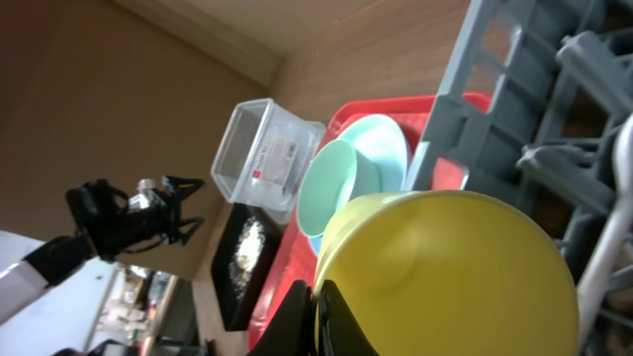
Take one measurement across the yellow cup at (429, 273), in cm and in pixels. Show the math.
Actual span ~ 7.3 cm
Edge pixels: (316, 273), (569, 273)
Span in pixels = 569 - 316 = 253 px
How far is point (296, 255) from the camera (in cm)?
47.9
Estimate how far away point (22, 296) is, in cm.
44.6
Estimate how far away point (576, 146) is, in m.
0.194
